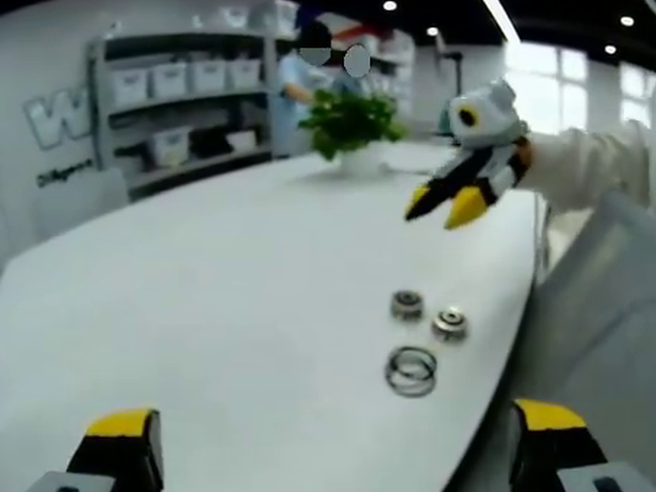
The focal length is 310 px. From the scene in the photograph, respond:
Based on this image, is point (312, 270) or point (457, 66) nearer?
point (312, 270)

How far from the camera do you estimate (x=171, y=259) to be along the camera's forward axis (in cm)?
52.2

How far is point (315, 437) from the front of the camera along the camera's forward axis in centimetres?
21.0

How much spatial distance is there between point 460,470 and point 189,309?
36.3 centimetres

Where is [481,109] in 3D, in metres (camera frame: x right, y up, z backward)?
(0.164, 0.151, -0.283)

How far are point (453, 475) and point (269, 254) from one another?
42.4 centimetres

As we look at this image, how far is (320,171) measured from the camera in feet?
3.765

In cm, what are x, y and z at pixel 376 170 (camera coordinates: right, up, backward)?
(16.3, 25.6, -101.4)

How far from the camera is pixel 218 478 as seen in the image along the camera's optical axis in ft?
0.563

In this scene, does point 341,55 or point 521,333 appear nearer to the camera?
point 521,333

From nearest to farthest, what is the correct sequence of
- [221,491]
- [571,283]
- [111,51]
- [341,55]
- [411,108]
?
[221,491] < [571,283] < [111,51] < [341,55] < [411,108]

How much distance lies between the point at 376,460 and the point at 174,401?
0.620 ft

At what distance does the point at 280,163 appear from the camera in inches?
55.21

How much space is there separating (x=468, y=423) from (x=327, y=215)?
53.4cm

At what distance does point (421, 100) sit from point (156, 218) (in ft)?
16.844

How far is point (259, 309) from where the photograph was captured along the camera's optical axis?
1.222 ft

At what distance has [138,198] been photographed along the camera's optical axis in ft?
7.449

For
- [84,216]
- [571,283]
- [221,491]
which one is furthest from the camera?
[84,216]

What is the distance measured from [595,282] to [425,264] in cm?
26.7

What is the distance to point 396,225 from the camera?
60.6 cm

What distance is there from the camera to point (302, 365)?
286 mm

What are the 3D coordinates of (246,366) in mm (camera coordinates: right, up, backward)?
(-82, -119, -284)

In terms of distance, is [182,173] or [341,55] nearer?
[182,173]
